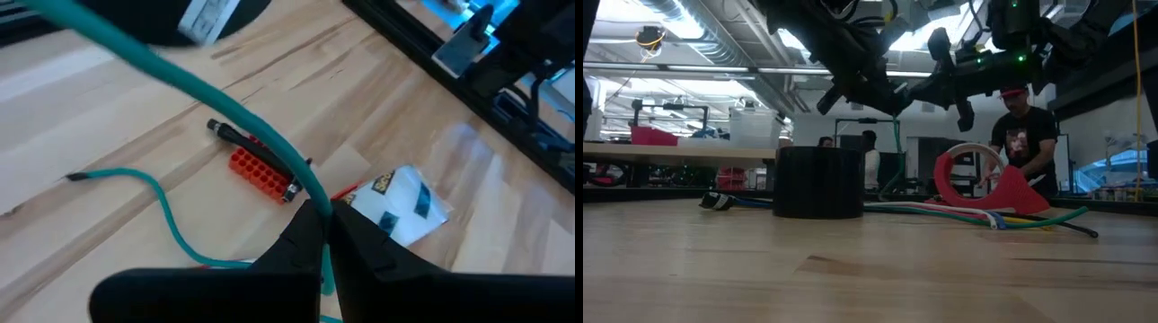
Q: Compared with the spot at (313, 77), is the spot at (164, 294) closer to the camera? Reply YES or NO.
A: YES
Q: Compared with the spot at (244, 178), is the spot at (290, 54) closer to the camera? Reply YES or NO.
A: NO
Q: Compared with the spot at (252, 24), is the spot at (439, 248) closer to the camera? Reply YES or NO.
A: YES
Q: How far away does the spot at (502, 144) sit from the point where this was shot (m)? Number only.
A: 0.422
